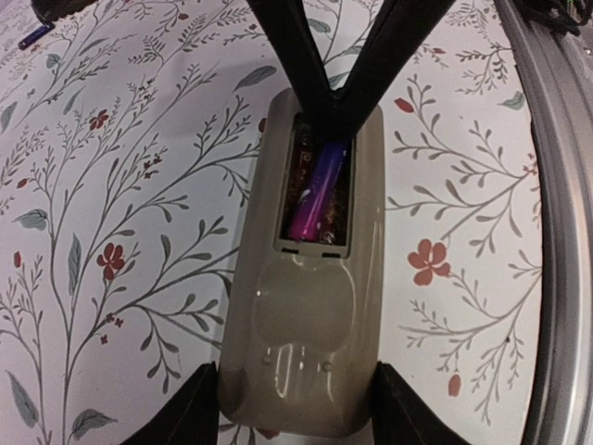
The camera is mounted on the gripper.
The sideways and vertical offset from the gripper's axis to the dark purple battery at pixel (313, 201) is 0.6 cm right and 4.7 cm up.
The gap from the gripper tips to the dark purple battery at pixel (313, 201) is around 5.9 cm.
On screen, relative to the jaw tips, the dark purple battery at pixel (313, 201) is higher.
